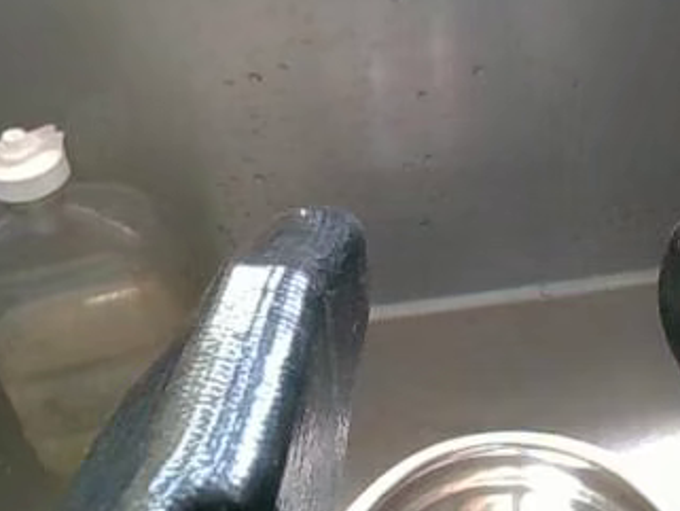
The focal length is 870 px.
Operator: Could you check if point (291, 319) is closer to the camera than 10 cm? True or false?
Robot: true
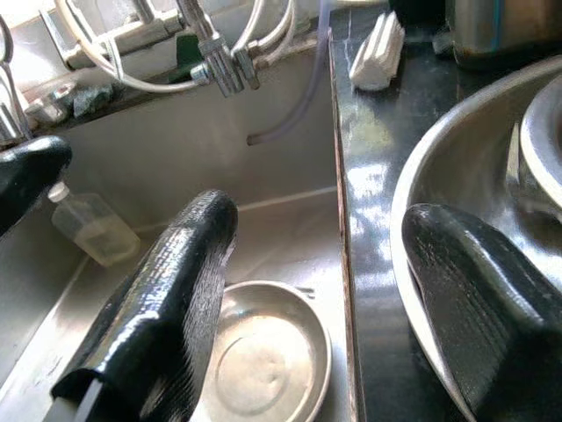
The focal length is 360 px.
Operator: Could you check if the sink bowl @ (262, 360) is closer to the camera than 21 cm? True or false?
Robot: false
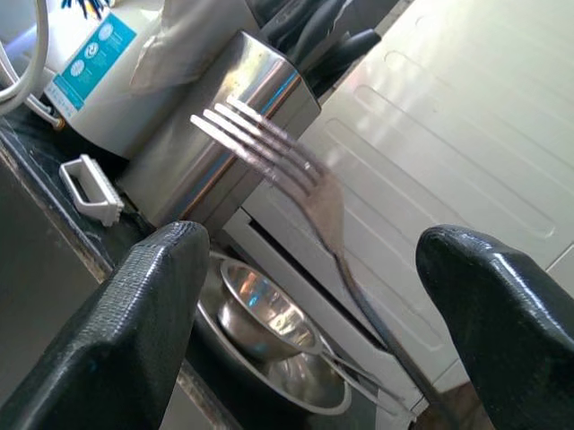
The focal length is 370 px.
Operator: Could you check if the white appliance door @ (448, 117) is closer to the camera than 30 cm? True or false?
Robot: false
